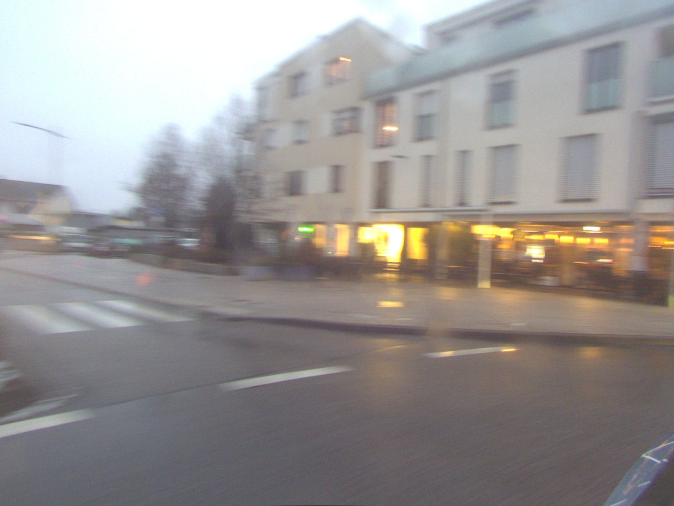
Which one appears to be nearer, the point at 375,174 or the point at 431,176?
the point at 431,176

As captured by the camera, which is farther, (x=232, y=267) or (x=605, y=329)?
(x=232, y=267)

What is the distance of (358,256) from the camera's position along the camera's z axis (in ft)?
61.3

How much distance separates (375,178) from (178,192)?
1149cm

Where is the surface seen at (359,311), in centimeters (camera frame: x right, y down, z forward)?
(48, 123, 920)

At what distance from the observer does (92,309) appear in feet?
29.9

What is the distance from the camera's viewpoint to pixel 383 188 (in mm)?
22900

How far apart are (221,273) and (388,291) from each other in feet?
28.4

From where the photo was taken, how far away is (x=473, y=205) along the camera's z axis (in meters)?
15.7

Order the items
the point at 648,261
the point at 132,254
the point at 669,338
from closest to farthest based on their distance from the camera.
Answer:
the point at 669,338 < the point at 648,261 < the point at 132,254

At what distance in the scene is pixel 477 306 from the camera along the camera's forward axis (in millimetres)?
9775

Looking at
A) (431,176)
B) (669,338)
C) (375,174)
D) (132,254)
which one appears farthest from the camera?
(132,254)

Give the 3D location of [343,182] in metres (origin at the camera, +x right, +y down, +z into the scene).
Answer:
(0.34, -3.88, 23.84)

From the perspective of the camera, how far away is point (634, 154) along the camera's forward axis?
14997mm

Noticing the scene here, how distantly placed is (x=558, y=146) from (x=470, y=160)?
369cm

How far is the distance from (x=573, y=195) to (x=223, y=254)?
1621cm

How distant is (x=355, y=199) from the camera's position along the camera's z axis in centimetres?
2346

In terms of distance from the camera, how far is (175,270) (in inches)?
780

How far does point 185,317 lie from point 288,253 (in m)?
8.00

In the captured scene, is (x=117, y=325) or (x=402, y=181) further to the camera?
(x=402, y=181)

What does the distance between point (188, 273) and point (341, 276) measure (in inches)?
272

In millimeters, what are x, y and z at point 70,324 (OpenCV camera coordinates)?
(-4695, 1216, 7181)

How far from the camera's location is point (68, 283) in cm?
1455
